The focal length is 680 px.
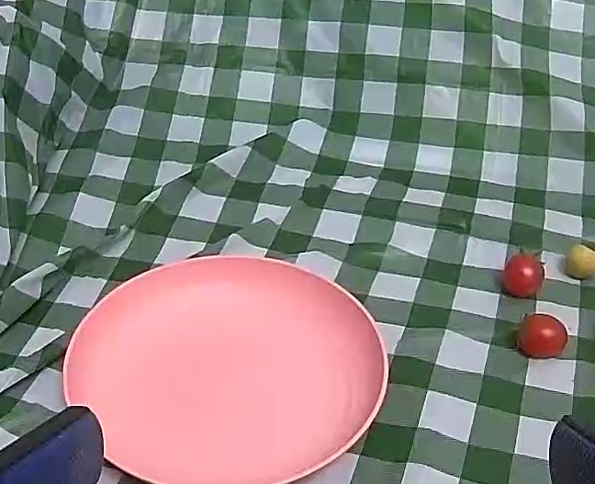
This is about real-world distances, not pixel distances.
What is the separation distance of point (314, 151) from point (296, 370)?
0.271 metres

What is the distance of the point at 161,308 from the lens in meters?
0.473

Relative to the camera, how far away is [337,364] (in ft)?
1.435

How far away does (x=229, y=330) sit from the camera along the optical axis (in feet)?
1.523

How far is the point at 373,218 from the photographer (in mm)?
576

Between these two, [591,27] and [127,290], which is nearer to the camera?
[127,290]

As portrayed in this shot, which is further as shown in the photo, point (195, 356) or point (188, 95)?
point (188, 95)

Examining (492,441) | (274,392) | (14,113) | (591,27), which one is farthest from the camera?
(591,27)

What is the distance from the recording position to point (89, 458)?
12.4 centimetres

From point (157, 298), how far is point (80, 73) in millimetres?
275

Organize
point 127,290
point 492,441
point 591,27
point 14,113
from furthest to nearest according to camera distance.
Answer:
point 591,27
point 14,113
point 127,290
point 492,441

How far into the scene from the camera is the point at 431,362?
17.49 inches

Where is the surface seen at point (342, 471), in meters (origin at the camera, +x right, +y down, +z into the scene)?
(0.025, 0.131, 0.378)

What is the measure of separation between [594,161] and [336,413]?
13.84 inches

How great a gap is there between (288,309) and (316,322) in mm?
24

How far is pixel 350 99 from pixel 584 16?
9.99 inches

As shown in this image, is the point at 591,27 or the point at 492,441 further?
the point at 591,27

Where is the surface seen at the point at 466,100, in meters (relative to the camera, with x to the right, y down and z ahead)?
(0.161, -0.136, 0.634)

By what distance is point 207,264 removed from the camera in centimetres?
49.1

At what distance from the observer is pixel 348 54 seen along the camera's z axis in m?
0.669

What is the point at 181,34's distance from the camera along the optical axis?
68.5 cm

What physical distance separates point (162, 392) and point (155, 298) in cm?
7.9

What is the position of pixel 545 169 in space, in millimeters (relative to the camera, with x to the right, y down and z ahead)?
(227, -67, 598)
